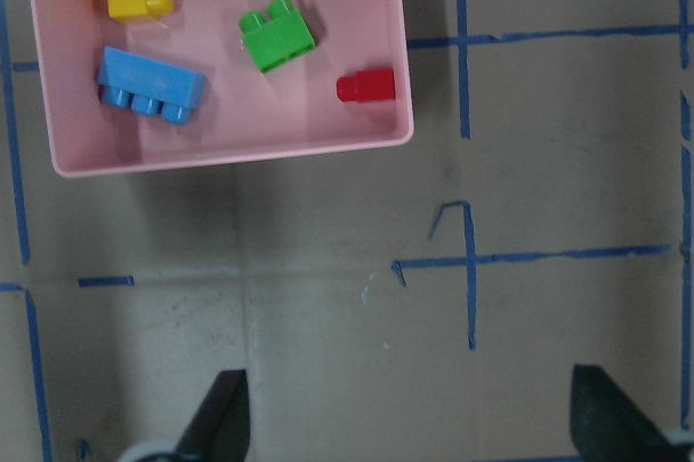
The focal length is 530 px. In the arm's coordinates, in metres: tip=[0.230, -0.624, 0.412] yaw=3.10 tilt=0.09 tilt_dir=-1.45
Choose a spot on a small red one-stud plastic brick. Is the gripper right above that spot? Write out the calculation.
Small red one-stud plastic brick: at (371, 86)
Spot straight below the gripper: (385, 238)
Gap right in the image ≈ -0.014 m
Gap up in the image ≈ 0.159 m
Image right, in the arm's axes = (cos(yaw), sin(yaw)) = (cos(3.10), sin(3.10)) = (-0.999, 0.042)
Image up, in the arm's axes = (-sin(yaw), cos(yaw)) = (-0.042, -0.999)
Move = gap right × image right + gap up × image up = -0.014 × (-0.999, 0.042) + 0.159 × (-0.042, -0.999) = (0.007, -0.159) m
New position = tip + move = (0.230, -0.624) + (0.007, -0.159) = (0.237, -0.783) m
Distance to move = √(0.007² + (-0.159)²) = 0.159 m
Lined up (within 0.02 m)? 0.159 ≥ 0.02, so no
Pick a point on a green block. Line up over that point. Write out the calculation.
Green block: at (277, 40)
Spot straight below the gripper: (385, 238)
Gap right in the image ≈ -0.106 m
Gap up in the image ≈ 0.204 m
Image right, in the arm's axes = (cos(yaw), sin(yaw)) = (cos(3.10), sin(3.10)) = (-0.999, 0.042)
Image up, in the arm's axes = (-sin(yaw), cos(yaw)) = (-0.042, -0.999)
Move = gap right × image right + gap up × image up = -0.106 × (-0.999, 0.042) + 0.204 × (-0.042, -0.999) = (0.097, -0.208) m
New position = tip + move = (0.230, -0.624) + (0.097, -0.208) = (0.327, -0.832) m
Distance to move = √(0.097² + (-0.208)²) = 0.230 m
Lined up before moving (within 0.02 m)? 0.230 ≥ 0.02, so no
